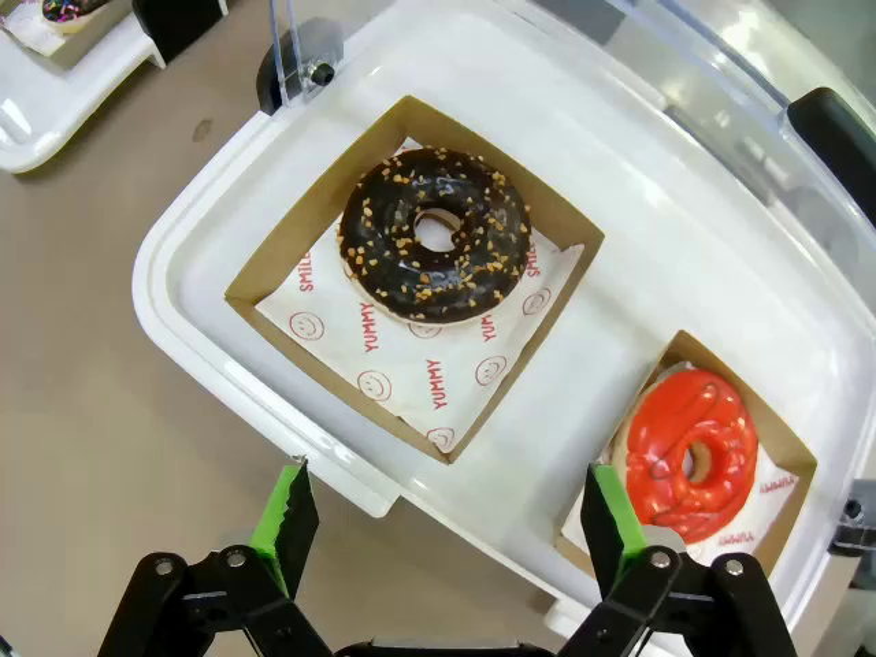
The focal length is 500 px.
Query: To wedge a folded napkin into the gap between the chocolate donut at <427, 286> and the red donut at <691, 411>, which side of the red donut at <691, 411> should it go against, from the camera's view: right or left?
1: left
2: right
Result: 1
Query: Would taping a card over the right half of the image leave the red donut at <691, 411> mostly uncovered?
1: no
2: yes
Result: 1
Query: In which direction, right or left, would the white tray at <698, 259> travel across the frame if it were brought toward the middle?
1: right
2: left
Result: 2
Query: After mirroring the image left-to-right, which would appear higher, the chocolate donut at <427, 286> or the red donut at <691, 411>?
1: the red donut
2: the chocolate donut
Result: 2
